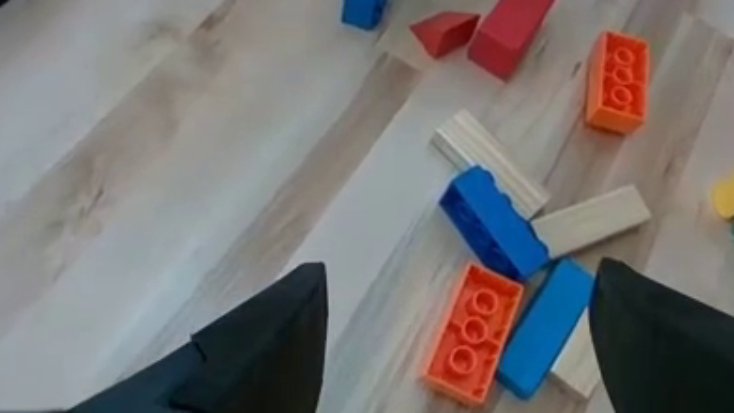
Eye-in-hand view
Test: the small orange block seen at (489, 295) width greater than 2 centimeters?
yes
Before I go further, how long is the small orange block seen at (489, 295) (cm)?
6.8
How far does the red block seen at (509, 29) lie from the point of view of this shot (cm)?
38.4
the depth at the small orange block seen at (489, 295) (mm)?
320
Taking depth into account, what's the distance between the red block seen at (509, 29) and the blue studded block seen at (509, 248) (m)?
0.147
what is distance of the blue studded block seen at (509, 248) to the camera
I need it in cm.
32.0
